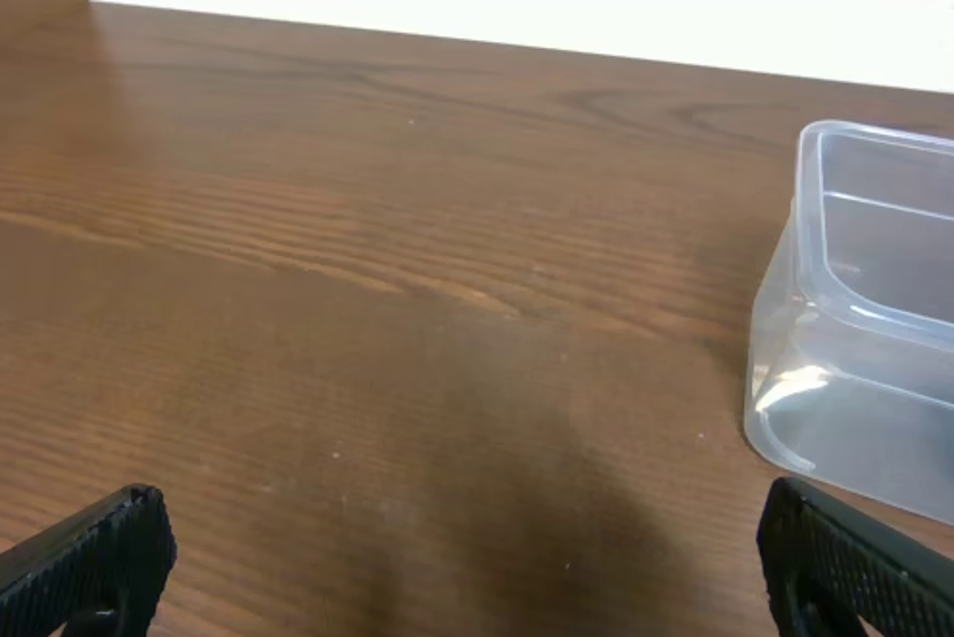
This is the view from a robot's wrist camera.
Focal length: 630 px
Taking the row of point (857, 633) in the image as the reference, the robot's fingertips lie above it.
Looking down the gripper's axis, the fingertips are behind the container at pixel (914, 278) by 21cm.
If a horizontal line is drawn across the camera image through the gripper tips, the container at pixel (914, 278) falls above it.
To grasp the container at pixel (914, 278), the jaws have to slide right.
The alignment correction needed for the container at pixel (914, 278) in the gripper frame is 23cm right and 5cm down.
